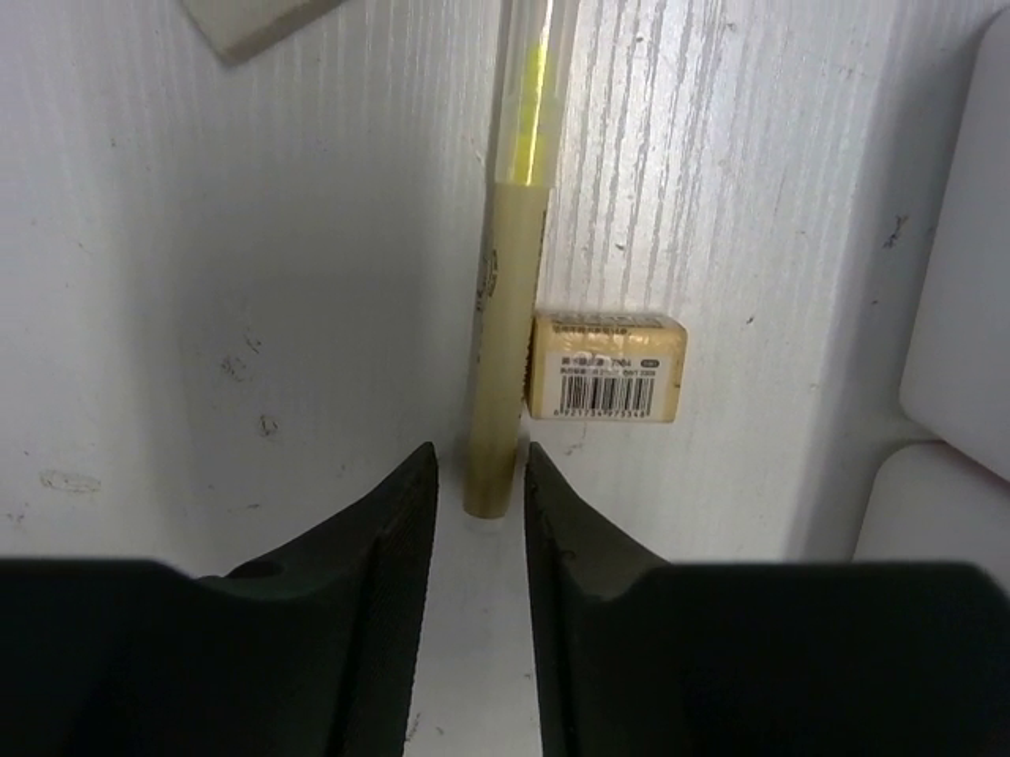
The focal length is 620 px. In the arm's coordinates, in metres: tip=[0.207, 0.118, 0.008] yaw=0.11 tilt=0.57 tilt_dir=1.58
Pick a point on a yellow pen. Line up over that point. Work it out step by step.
Yellow pen: at (542, 27)
Going straight down, the gripper lands at: (479, 456)
Error right in the picture ≈ 0.012 m
Error up in the picture ≈ 0.092 m
Picture right, in the arm's axes = (cos(yaw), sin(yaw)) = (cos(0.11), sin(0.11)) = (0.994, 0.110)
Picture up, in the arm's axes = (-sin(yaw), cos(yaw)) = (-0.110, 0.994)
Move = error right × picture right + error up × picture up = 0.012 × (0.994, 0.110) + 0.092 × (-0.110, 0.994) = (0.002, 0.093) m
Goal = tip + move = (0.207, 0.118) + (0.002, 0.093) = (0.209, 0.211) m
Length of the move = √(0.002² + 0.093²) = 0.093 m
Lined up to begin with (within 0.02 m)? 0.093 ≥ 0.02, so no
